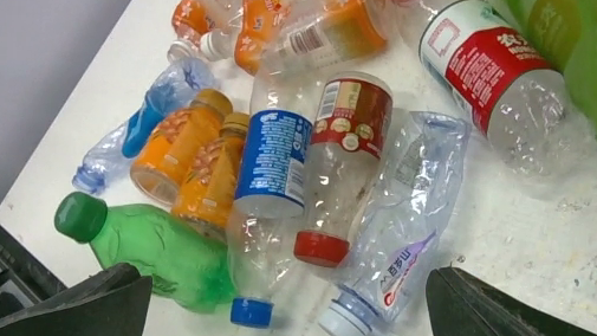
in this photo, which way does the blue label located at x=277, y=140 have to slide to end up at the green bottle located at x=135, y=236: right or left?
left

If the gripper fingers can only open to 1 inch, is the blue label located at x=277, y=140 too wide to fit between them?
yes

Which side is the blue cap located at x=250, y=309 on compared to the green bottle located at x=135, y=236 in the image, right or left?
right

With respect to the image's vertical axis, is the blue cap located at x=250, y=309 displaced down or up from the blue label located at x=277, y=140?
down

